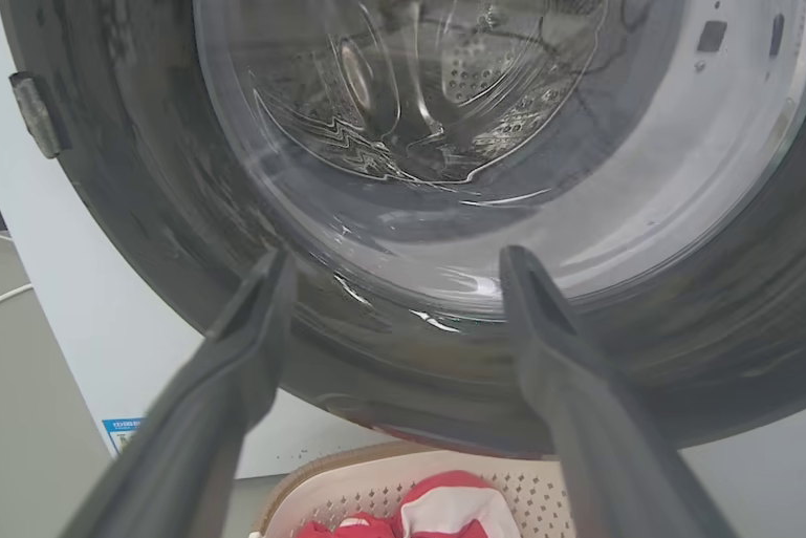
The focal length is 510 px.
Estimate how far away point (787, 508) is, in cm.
56.9
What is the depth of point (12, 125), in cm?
30.7
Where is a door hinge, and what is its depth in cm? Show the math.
Pixel: (35, 112)
Endpoints: (21, 74), (56, 156)
Span in pixels = sqrt((56 - 21)**2 + (156 - 74)**2) = 89 px
Actual span ~ 4.7 cm
Depth = focal length * actual span / span in pixels = 510 * 4.7 / 89 = 26.9 cm
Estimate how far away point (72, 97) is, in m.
0.277
